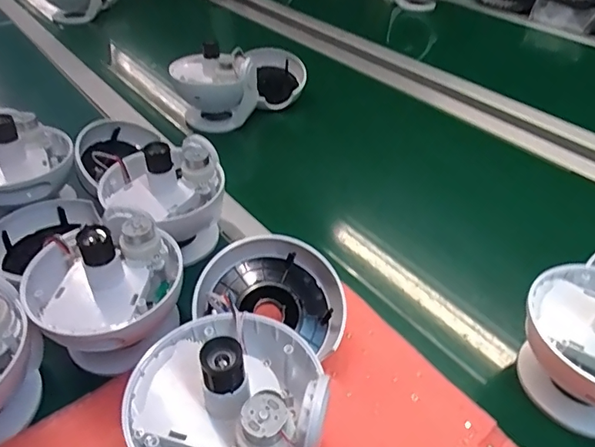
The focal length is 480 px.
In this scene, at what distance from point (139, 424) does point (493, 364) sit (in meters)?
0.296

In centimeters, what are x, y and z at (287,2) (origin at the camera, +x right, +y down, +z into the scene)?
(-3.3, -72.7, 157.0)

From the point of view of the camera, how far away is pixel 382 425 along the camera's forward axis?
1.137 feet

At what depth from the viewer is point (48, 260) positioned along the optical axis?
38.3 cm

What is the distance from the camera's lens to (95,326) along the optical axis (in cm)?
35.0

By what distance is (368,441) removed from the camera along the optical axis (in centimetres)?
33.5

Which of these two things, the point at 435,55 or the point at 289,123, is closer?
the point at 289,123

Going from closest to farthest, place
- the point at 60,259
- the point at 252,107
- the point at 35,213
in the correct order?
1. the point at 60,259
2. the point at 35,213
3. the point at 252,107

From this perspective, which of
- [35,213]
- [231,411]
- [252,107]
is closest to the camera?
[231,411]

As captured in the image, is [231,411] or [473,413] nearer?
[231,411]

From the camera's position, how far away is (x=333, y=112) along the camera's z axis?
73.9 centimetres

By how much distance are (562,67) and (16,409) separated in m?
1.232

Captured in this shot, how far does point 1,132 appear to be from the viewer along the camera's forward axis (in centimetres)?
47.3

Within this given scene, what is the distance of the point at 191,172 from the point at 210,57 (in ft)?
0.873

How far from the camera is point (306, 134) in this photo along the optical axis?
2.411 ft

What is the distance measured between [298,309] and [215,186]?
0.159 meters

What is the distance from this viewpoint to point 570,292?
1.257ft

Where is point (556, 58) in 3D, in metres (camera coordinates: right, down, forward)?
(0.606, -0.387, 1.117)

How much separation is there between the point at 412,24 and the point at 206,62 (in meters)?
0.729

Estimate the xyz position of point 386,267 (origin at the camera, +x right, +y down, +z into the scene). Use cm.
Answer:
(9.2, 4.5, 49.3)

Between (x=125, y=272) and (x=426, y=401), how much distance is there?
25.4 centimetres

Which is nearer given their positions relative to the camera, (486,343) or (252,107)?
(486,343)

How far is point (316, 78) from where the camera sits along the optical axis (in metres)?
0.741
